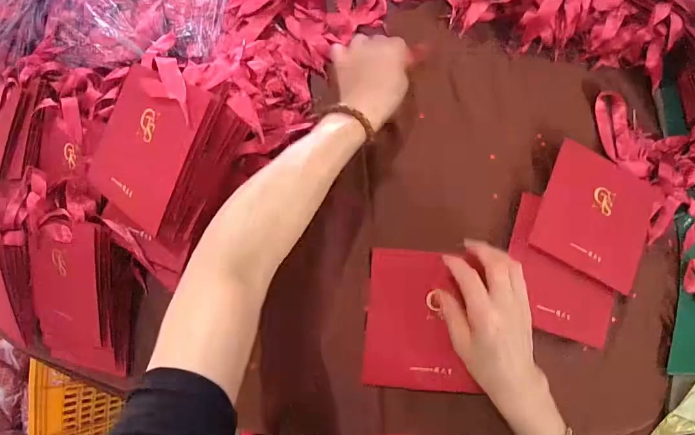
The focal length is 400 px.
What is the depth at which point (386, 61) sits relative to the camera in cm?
37.6

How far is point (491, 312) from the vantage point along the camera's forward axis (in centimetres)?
29.7

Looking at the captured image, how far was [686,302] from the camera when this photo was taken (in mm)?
348

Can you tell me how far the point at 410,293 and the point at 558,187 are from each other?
0.201 metres

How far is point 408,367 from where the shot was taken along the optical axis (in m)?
0.376

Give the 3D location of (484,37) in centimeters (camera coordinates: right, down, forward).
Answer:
(17.6, -23.5, 45.9)

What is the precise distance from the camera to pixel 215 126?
1.121 feet

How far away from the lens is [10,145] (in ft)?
1.258

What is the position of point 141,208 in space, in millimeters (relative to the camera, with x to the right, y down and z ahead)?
(-197, -9, 345)

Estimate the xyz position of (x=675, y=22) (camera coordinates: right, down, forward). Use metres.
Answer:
(0.425, -0.262, 0.339)

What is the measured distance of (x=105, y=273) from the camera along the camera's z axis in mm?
377

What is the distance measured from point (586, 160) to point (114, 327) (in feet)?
1.883

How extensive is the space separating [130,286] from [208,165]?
0.190 metres

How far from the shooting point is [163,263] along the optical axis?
1.214 ft

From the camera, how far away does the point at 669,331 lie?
34.9 cm

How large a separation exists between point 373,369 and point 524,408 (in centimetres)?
15.8
